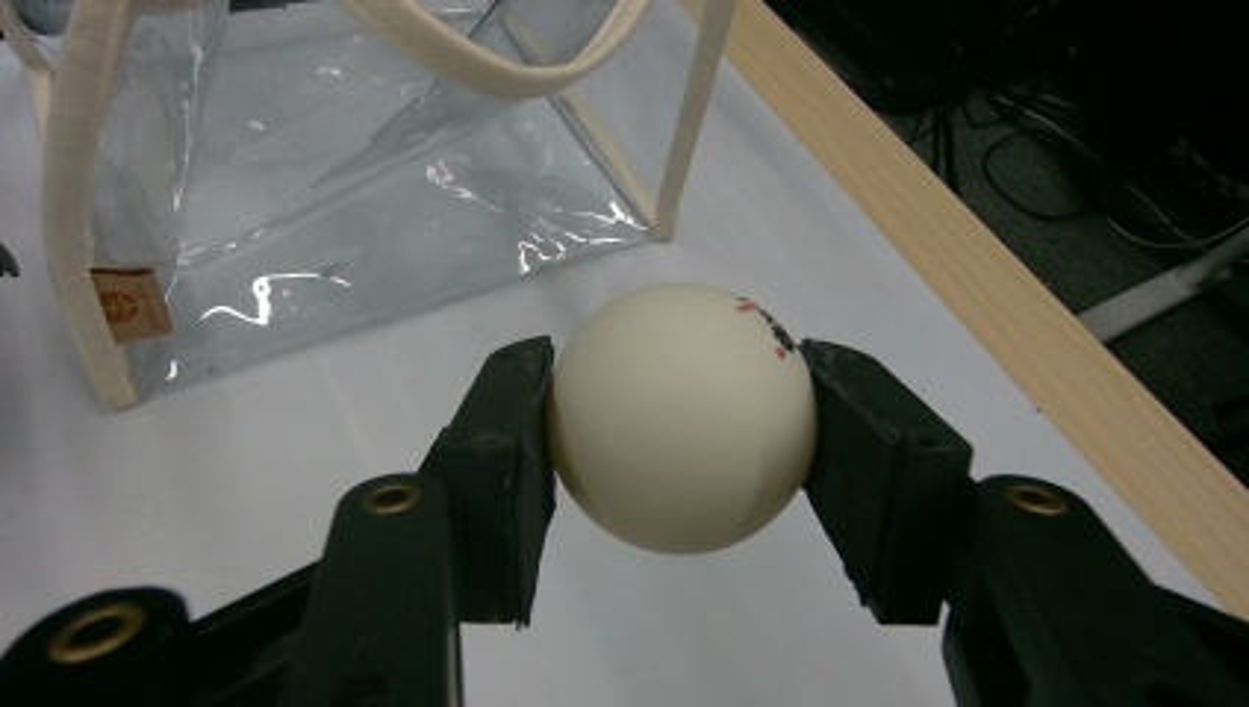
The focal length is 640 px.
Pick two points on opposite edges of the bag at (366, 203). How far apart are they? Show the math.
Actual span ≈ 23.5 cm
Edge pixels: (45, 203), (676, 203)
Apparent span = 676 - 45 = 631 px
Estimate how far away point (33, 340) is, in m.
0.249
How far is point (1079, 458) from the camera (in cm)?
29.9
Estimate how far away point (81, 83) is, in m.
0.163
